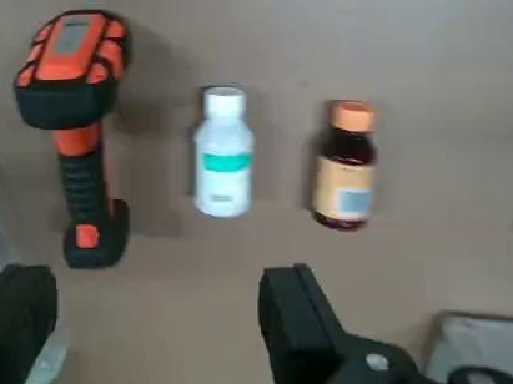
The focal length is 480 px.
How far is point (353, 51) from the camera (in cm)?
38.0
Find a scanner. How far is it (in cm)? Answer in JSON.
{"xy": [78, 70], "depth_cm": 32.0}
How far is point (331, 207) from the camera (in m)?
0.38
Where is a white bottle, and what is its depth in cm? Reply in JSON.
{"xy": [224, 171], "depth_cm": 37.6}
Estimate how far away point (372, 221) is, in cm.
42.9
